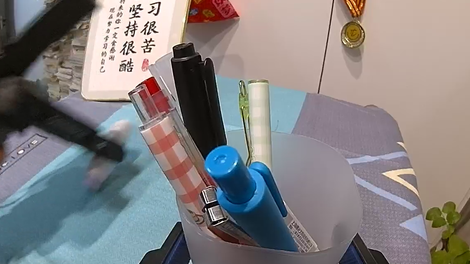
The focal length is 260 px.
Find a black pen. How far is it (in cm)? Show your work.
Position in the image: (198, 100)
Endpoints: (178, 103), (218, 96)
Span in pixels = sqrt((218 - 178)^2 + (103 - 96)^2) = 41 px
Real span ≈ 1.3 cm
Depth = focal length * real span / span in pixels = 260 * 1.3 / 41 = 8.2 cm
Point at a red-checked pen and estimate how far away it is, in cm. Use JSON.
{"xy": [173, 150], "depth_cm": 7.1}
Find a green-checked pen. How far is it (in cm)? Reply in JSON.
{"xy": [259, 121], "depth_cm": 11.0}
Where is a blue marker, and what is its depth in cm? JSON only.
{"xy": [251, 199], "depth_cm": 5.6}
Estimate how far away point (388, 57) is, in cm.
50.0
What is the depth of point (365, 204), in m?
0.221
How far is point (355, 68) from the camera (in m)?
0.546
